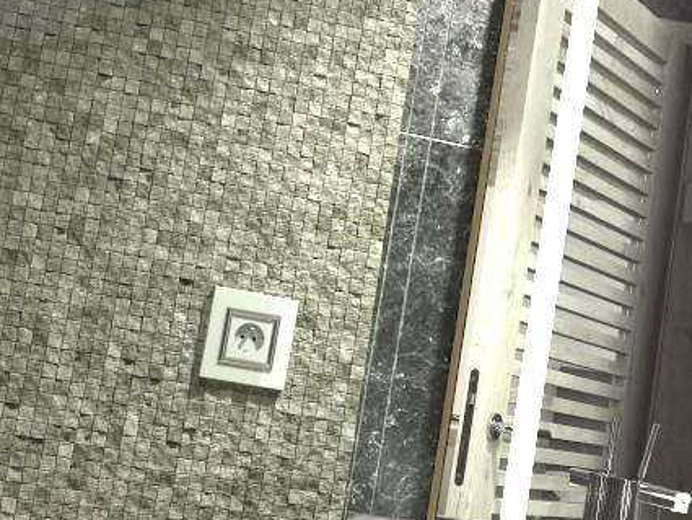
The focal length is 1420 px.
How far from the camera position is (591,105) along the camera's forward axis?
2137 millimetres

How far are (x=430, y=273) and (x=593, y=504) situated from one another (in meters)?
0.41

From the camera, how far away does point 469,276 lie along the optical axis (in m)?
2.09

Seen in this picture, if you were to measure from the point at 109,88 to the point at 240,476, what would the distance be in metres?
0.58

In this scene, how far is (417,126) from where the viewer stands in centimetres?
212

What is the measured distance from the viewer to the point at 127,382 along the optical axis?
78.6 inches

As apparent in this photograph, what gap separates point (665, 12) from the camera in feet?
7.13

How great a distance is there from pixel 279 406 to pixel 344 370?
0.11 m

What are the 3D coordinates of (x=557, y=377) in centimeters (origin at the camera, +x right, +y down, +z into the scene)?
(31, 17, 210)

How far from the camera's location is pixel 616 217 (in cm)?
214

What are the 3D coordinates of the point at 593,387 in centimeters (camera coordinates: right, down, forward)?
(37, 19, 211)

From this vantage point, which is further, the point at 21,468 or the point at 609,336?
the point at 609,336

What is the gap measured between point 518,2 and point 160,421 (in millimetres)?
808

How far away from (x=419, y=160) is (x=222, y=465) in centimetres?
53

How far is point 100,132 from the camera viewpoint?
2.00 meters

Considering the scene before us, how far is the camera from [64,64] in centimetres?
199

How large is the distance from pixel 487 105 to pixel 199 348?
22.3 inches

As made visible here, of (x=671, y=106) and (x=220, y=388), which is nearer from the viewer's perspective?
(x=220, y=388)

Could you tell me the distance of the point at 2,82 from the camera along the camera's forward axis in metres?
1.97

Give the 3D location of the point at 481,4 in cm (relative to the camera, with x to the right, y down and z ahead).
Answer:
(21, -39, 215)
